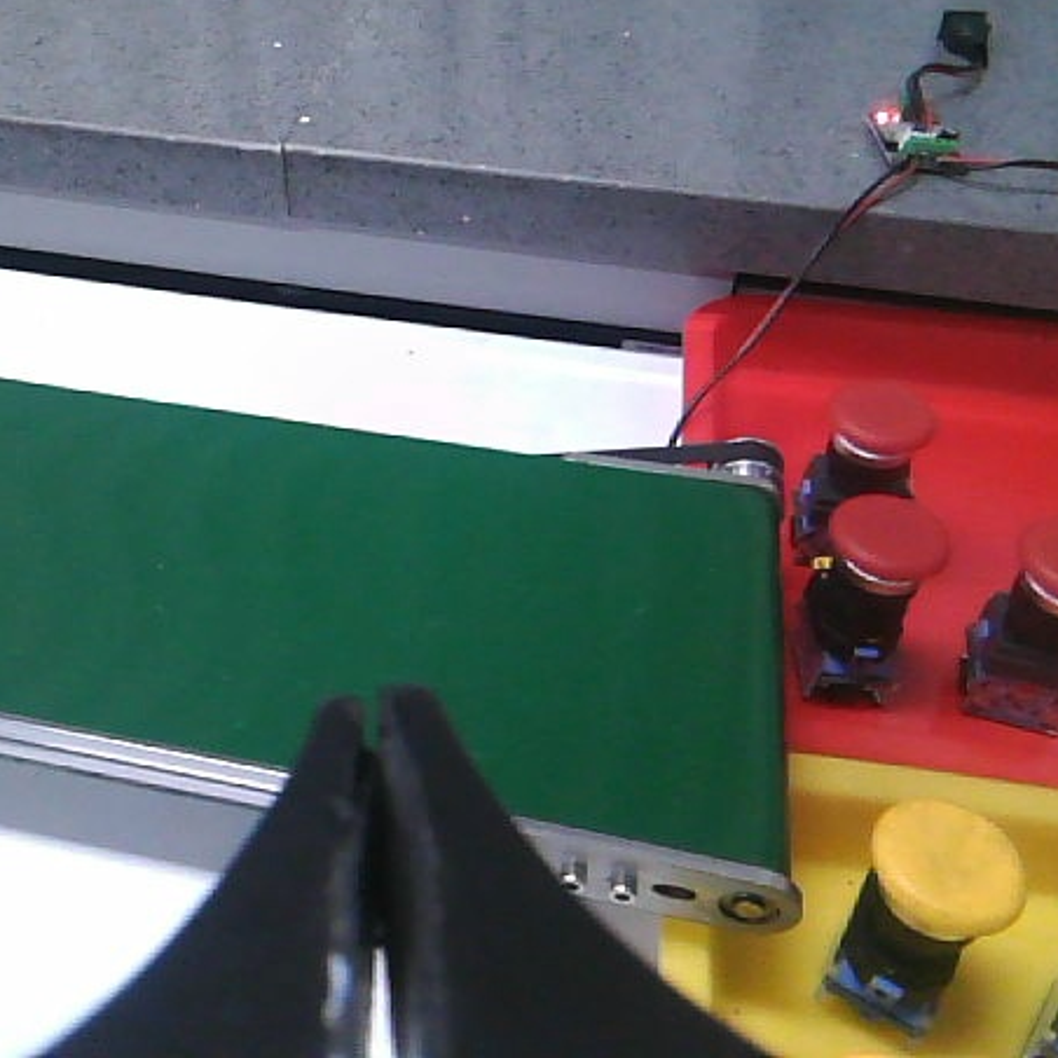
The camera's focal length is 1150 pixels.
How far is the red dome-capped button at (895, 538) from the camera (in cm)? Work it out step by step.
True size ≈ 3.6 cm
Edges: (832, 538), (946, 538)
Apparent size = 946 - 832 = 114 px
Distance = focal length * true size / apparent size = 1150 * 3.6 / 114 = 36.3 cm
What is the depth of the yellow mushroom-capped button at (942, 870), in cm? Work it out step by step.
True size ≈ 3.6 cm
Edges: (876, 870), (1021, 870)
Apparent size = 1021 - 876 = 145 px
Distance = focal length * true size / apparent size = 1150 * 3.6 / 145 = 28.6 cm
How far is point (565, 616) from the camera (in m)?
0.372
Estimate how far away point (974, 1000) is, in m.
0.350
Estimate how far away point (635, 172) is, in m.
0.524
